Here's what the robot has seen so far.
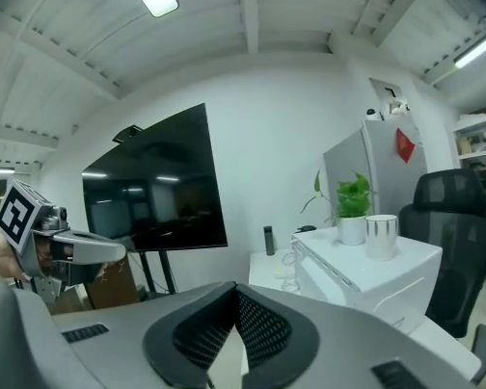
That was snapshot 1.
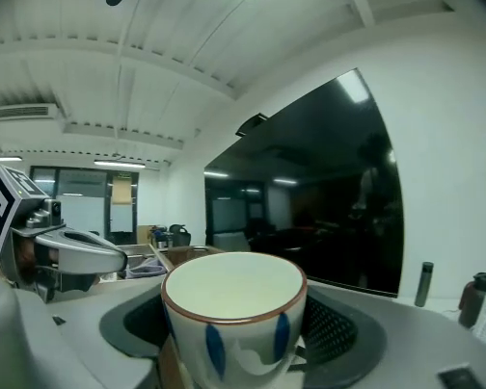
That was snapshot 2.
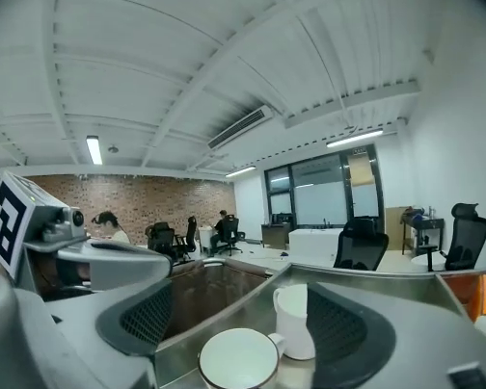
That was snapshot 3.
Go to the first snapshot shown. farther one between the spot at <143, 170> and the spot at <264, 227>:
The spot at <264, 227>.
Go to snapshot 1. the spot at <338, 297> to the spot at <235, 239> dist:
981 mm.
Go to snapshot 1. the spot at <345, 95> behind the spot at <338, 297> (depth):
919 mm.
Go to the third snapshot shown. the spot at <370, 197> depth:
2881 mm.
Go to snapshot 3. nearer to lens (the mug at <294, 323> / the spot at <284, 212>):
The mug at <294, 323>.
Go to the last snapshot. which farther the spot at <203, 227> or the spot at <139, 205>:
The spot at <203, 227>.
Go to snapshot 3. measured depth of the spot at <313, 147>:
3692 mm.
